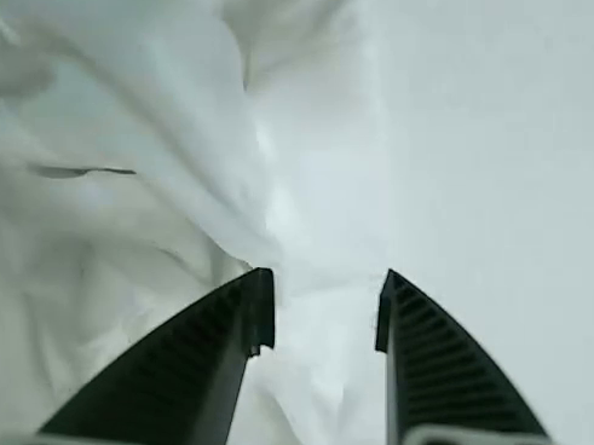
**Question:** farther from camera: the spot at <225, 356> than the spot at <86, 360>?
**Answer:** No

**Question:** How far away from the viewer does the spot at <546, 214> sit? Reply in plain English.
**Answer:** Around 0.223 m.

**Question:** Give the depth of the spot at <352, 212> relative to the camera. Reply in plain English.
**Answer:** It's 0.214 m away.

